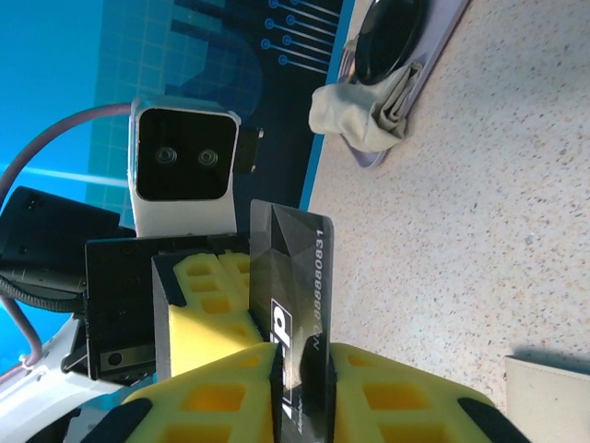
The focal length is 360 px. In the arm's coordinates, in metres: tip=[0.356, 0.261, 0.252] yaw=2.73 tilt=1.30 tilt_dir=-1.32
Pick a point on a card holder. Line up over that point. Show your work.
Card holder: pixel (550, 399)
Going straight down, the gripper lands: right of the image
Offset right in the image ~ -0.102 m
Offset up in the image ~ -0.019 m
Image right, in the arm's axes = (cos(yaw), sin(yaw)) = (cos(2.73), sin(2.73)) = (-0.916, 0.400)
Image up, in the arm's axes = (-sin(yaw), cos(yaw)) = (-0.400, -0.916)
Move = offset right * image right + offset up * image up = -0.102 * (-0.916, 0.400) + (-0.019) * (-0.400, -0.916) = (0.101, -0.023) m
New position = tip + move = (0.356, 0.261) + (0.101, -0.023) = (0.457, 0.238) m
Distance to move = sqrt(0.101**2 + (-0.023)**2) = 0.104 m
Lined up before the move (within 0.02 m)? 0.104 >= 0.02, so no
